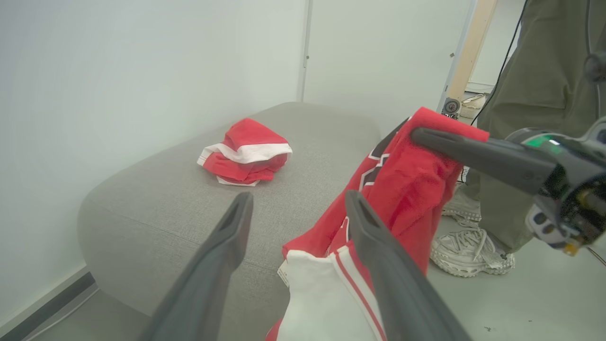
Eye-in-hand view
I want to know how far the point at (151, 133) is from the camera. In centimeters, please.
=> 67.8
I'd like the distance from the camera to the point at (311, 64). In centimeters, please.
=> 154.2
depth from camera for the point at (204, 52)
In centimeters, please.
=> 76.7
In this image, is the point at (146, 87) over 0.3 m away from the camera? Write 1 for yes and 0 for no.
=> 1
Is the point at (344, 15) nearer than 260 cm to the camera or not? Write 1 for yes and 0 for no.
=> 1
